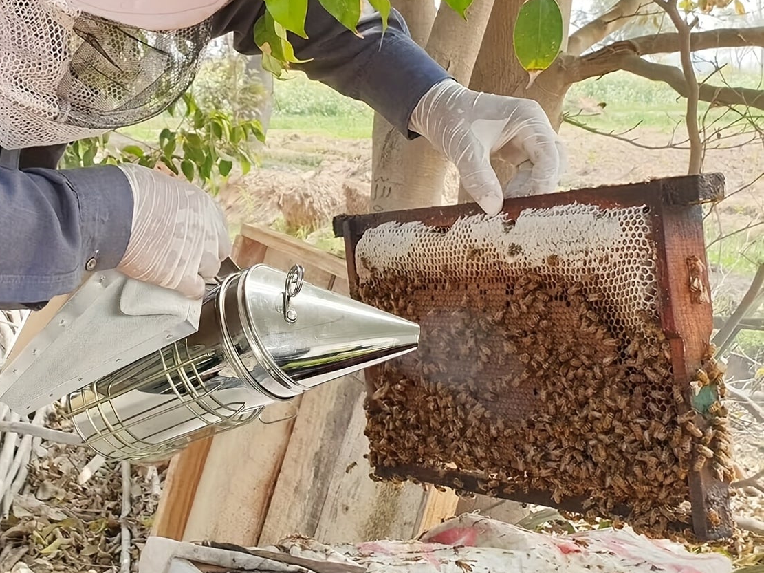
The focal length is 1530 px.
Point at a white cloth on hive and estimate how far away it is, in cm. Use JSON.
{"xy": [518, 558], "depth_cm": 147.6}
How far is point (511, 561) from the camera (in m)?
1.470
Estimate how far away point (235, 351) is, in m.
1.293
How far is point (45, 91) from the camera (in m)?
1.168
